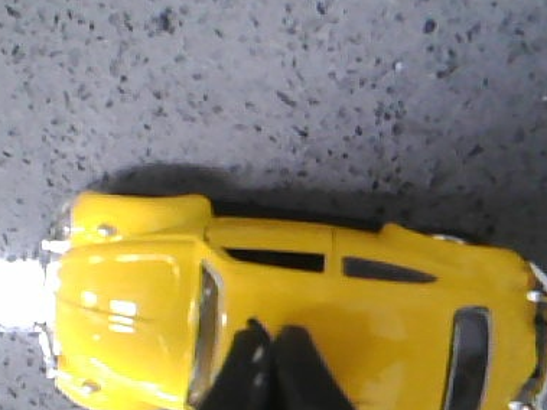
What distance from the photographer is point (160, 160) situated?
0.549ft

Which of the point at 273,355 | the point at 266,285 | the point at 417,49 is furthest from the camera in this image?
the point at 417,49

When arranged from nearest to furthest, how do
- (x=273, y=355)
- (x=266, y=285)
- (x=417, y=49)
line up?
(x=273, y=355), (x=266, y=285), (x=417, y=49)

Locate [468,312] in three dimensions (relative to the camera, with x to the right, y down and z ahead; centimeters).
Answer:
(3.7, 2.0, 13.5)

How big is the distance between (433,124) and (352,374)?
0.211ft

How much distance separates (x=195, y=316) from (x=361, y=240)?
35mm

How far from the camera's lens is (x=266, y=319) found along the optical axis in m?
0.13

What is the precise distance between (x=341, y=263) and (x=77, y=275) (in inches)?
2.05

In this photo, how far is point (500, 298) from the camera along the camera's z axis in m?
0.14

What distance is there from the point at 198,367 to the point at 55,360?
0.108ft

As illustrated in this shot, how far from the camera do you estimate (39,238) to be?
0.17m

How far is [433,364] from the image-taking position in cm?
13.3

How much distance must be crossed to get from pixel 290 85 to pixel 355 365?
68 mm

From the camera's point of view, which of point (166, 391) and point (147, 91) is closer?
point (166, 391)

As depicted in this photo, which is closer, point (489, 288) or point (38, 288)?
point (489, 288)

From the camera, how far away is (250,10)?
162 mm

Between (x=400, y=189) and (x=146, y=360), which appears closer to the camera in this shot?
(x=146, y=360)

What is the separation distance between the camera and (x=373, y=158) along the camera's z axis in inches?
6.49

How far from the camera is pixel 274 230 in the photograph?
137mm

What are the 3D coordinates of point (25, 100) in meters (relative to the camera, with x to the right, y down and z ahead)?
(-0.059, -0.025, 0.167)

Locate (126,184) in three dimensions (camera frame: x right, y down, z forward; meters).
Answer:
(-0.035, -0.005, 0.168)

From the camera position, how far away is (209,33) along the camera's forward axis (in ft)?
0.54
